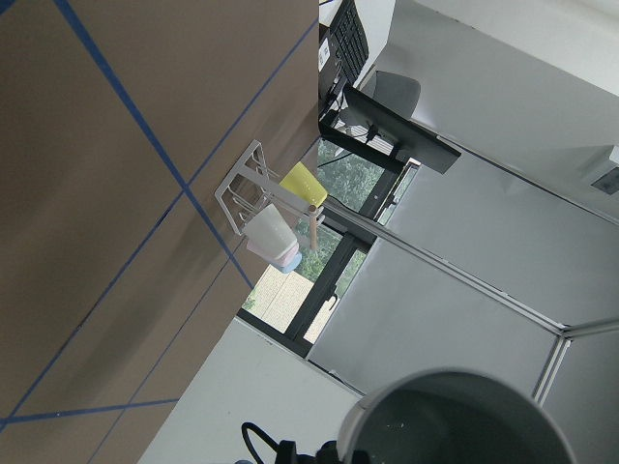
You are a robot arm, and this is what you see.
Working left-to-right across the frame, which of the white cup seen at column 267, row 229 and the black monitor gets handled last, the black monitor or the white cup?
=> The black monitor.
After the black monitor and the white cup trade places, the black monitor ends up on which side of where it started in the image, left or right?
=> Left.
